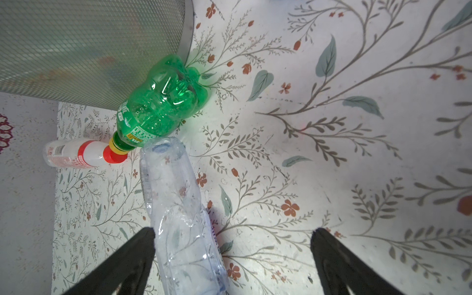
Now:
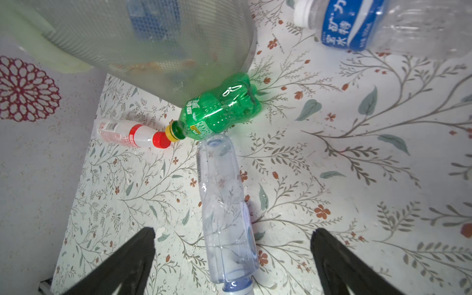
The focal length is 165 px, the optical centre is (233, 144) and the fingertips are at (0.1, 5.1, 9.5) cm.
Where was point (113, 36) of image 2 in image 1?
out of view
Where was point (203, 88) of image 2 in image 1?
[135, 85]
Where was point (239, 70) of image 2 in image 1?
[174, 53]
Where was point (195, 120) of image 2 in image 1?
[129, 127]
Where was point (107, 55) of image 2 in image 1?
out of view
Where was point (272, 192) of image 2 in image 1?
[233, 193]
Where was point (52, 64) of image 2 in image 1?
out of view
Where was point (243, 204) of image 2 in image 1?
[205, 212]
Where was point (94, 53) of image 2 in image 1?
out of view
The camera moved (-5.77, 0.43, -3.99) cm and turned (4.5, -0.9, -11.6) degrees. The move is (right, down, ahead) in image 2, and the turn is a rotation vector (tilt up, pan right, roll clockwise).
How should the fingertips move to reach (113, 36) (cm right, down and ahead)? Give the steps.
Same point in image 1: out of view, so can't triangulate
Estimated depth ≈ 16.6 cm
Right of the camera ≈ -12.1 cm
Down from the camera ≈ -10.2 cm
Offset = (right, down, depth) - fingertips = (-12.1, -10.2, 16.6) - (0.1, 5.1, 9.5) = (-12.2, -15.3, 7.1) cm
If I closed now, would that point be between the fingertips? no
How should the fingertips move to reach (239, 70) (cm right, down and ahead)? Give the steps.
Same point in image 1: (174, 53)
Lens distortion: small
Corrected for the turn = (174, 53) rotated by (-4.5, 0.9, 11.6) degrees = (197, 60)
Disparity in x = 197 - 239 = -42 px
Pixels from centre = 197 - 233 = -36 px
Depth = (focal length × move right - pixels from centre × move ahead) / disparity = (165 × (-5.77) - (-36) × (-3.99)) / (-42) = (-952.05 - 143.64) / (-42) = -1095.69 / (-42) = 26.1 cm
Right of the camera ≈ 0.9 cm
Down from the camera ≈ -11.0 cm
Offset = (right, down, depth) - fingertips = (0.9, -11.0, 26.1) - (0.1, 5.1, 9.5) = (0.8, -16.1, 16.6) cm
If I closed now, would that point be between the fingertips? no
